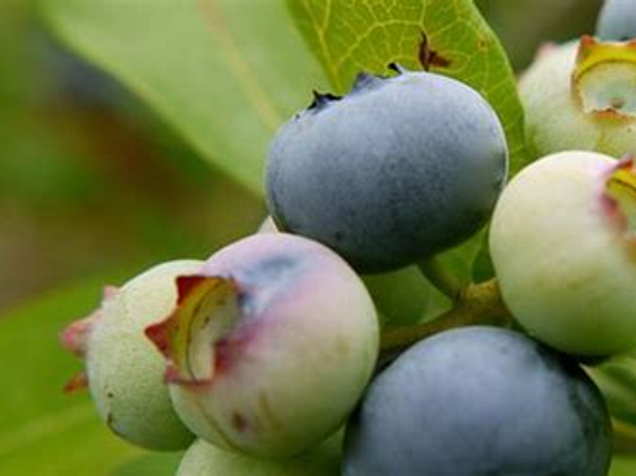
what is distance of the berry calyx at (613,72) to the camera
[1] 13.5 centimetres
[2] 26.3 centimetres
[1] 13.5 centimetres
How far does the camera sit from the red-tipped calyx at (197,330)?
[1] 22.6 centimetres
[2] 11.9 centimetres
[2] 11.9 centimetres
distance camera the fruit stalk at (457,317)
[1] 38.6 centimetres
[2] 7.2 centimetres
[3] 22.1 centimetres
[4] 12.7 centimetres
[4] 12.7 centimetres
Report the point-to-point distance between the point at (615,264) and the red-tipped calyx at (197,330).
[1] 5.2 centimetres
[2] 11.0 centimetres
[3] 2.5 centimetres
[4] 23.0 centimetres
[3] 2.5 centimetres
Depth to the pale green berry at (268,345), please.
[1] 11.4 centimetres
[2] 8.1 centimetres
[1] 11.4 centimetres
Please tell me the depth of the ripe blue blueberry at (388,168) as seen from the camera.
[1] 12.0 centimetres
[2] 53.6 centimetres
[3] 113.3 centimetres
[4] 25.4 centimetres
[1] 12.0 centimetres
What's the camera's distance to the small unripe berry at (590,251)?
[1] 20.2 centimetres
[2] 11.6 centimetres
[2] 11.6 centimetres
